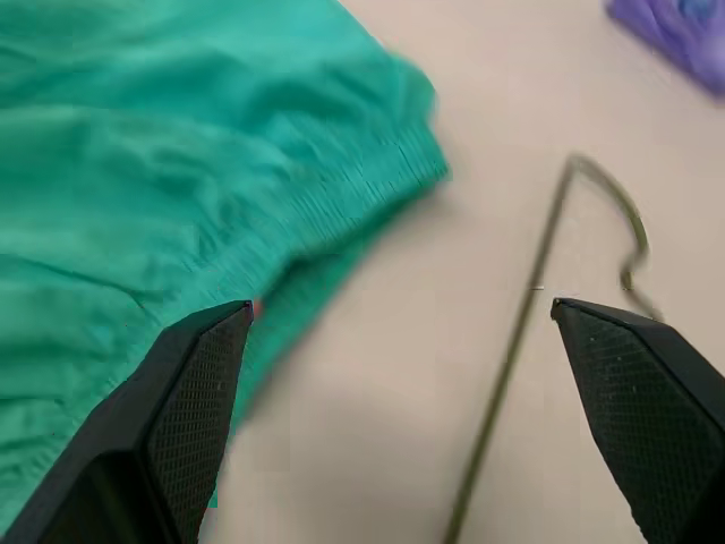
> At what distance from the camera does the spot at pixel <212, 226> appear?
The camera is 15.9cm from the spot at pixel <212, 226>.
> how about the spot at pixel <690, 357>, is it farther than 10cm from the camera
No
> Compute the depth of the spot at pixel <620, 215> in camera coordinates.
23.6cm, roughly.
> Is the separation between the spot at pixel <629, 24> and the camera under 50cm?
Yes
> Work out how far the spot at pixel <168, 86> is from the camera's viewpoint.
It's roughly 19.1cm from the lens.
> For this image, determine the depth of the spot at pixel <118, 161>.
Close to 16.5cm.
